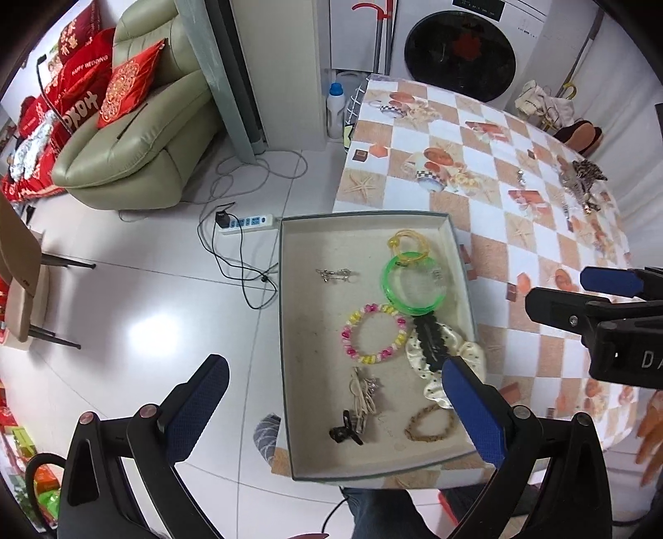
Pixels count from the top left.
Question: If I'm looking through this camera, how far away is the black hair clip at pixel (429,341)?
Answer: 10.2 inches

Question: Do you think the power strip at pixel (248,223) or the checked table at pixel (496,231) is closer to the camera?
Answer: the checked table

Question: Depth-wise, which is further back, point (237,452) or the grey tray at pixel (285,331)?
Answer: point (237,452)

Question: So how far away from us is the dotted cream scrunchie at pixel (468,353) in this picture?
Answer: 9.4 inches

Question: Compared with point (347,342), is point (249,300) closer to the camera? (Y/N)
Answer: N

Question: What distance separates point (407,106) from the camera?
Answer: 15.9 inches

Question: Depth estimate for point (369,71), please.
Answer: 33.8 inches

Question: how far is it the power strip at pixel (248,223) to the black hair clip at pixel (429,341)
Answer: 33.4 inches

